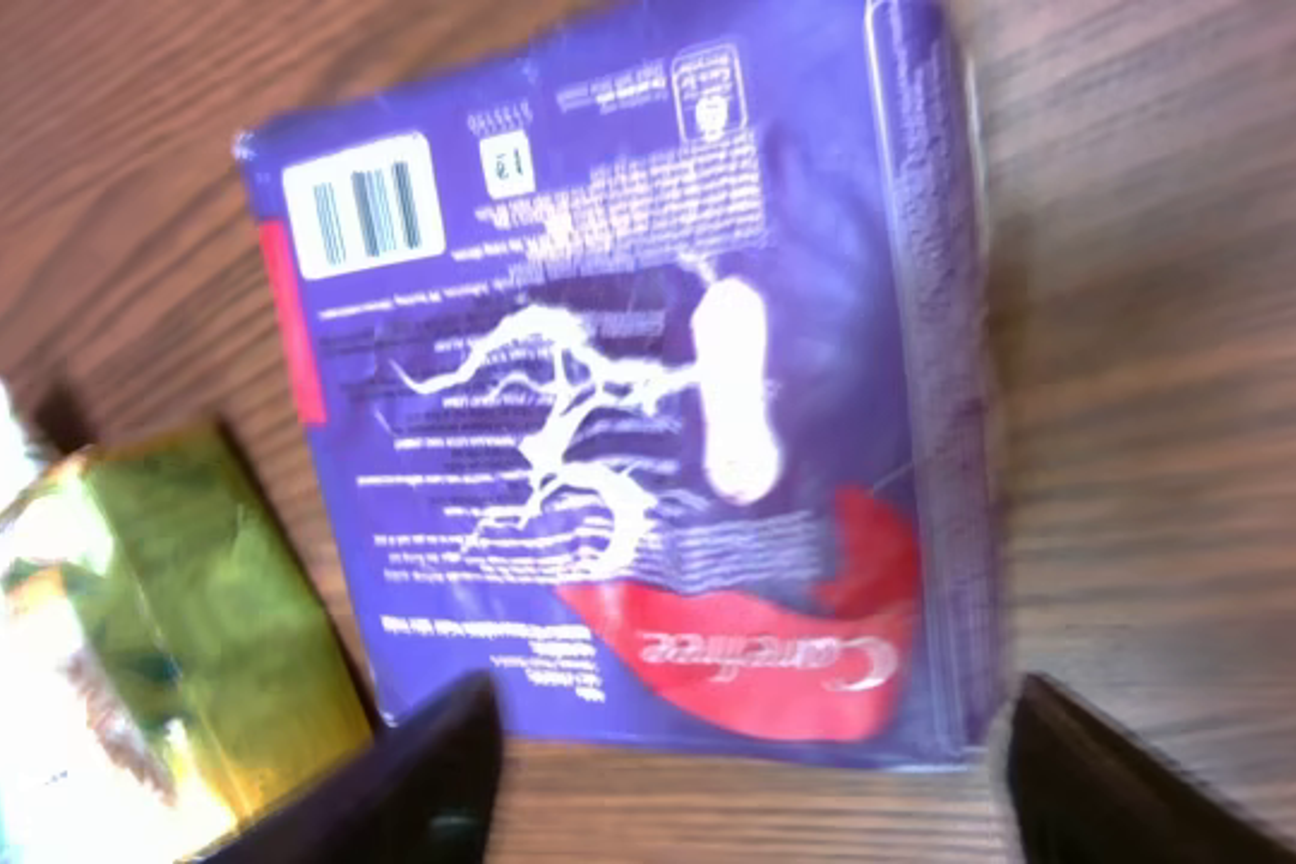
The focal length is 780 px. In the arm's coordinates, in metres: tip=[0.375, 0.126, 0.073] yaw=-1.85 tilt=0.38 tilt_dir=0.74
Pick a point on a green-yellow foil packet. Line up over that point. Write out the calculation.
Green-yellow foil packet: at (178, 709)
Where the gripper would land: (872, 508)
Offset right in the picture ~ -0.175 m
Offset up in the picture ~ -0.065 m
Picture right, in the arm's axes = (cos(yaw), sin(yaw)) = (cos(-1.85), sin(-1.85)) = (-0.276, -0.961)
Picture up, in the arm's axes = (-sin(yaw), cos(yaw)) = (0.961, -0.276)
Move = offset right * picture right + offset up * picture up = -0.175 * (-0.276, -0.961) + (-0.065) * (0.961, -0.276) = (-0.014, 0.186) m
New position = tip + move = (0.375, 0.126) + (-0.014, 0.186) = (0.361, 0.312) m
Distance to move = sqrt((-0.014)**2 + 0.186**2) = 0.187 m
Already lined up (within 0.02 m)? 0.187 >= 0.02, so no
